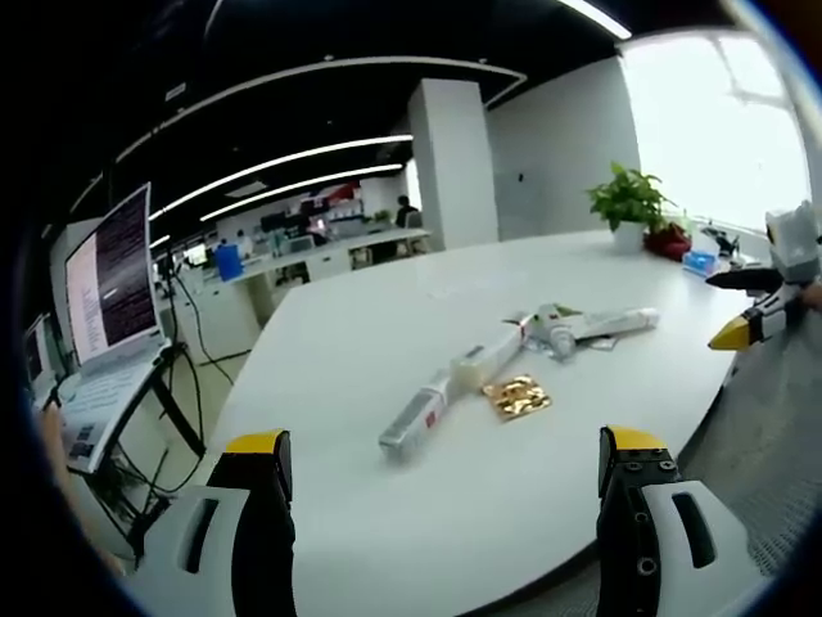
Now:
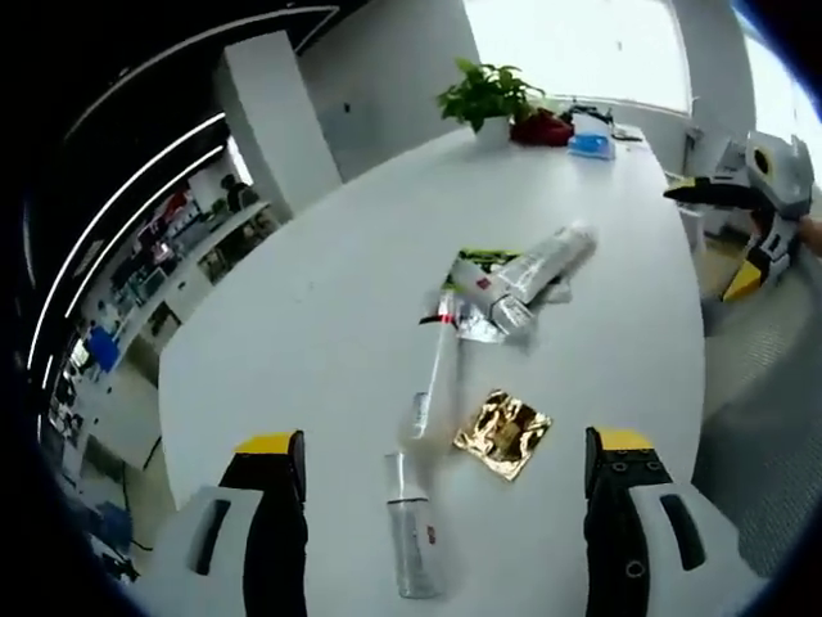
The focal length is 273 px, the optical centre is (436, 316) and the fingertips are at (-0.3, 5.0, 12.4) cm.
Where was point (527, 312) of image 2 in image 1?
[572, 342]
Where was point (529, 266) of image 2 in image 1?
[590, 319]
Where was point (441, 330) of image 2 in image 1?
[511, 328]
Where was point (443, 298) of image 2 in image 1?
[526, 319]
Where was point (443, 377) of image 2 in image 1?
[500, 354]
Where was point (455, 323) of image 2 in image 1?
[524, 335]
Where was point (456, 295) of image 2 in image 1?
[533, 320]
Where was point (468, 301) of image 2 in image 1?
[540, 332]
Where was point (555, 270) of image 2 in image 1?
[609, 330]
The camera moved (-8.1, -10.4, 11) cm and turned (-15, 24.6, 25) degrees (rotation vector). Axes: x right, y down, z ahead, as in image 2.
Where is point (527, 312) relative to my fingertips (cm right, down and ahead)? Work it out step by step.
In image 1: (572, 342)
Lens distortion: too large to triangulate
Depth by eye ≈ 25.8 cm
Right of the camera ≈ 8.9 cm
Down from the camera ≈ -0.4 cm
From the fingertips = (right, down, depth) - fingertips = (8.9, -0.4, 25.8) - (-0.3, 5.0, 12.4) = (9.2, -5.4, 13.4) cm
Between the fingers? no
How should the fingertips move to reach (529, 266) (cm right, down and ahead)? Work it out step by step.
In image 1: (590, 319)
Lens distortion: too large to triangulate
Depth by eye ≈ 30.2 cm
Right of the camera ≈ 10.8 cm
Down from the camera ≈ -5.8 cm
From the fingertips = (right, down, depth) - fingertips = (10.8, -5.8, 30.2) - (-0.3, 5.0, 12.4) = (11.1, -10.8, 17.8) cm
Between the fingers? no
